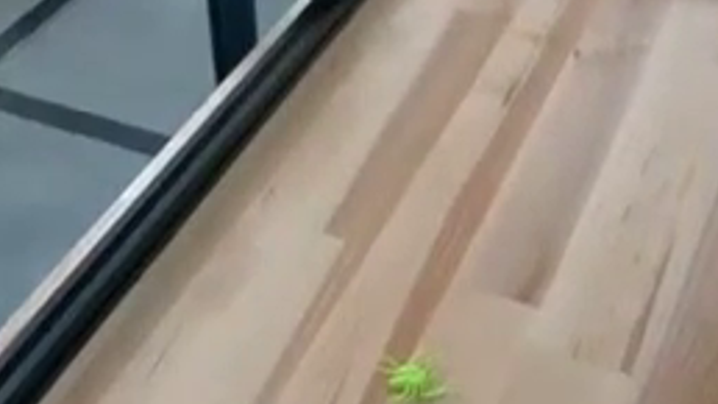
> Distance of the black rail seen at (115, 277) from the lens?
432 millimeters
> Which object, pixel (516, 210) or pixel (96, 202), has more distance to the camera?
pixel (96, 202)
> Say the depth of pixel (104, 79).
2169 millimeters
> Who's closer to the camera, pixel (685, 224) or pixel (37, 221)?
pixel (685, 224)
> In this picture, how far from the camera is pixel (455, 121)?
539 millimeters
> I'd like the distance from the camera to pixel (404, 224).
476 millimeters
